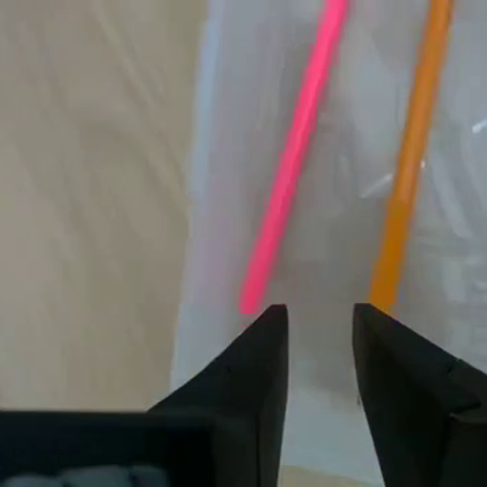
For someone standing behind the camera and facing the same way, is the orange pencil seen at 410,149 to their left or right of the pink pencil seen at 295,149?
Right.
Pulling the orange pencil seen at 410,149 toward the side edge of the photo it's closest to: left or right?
Right.
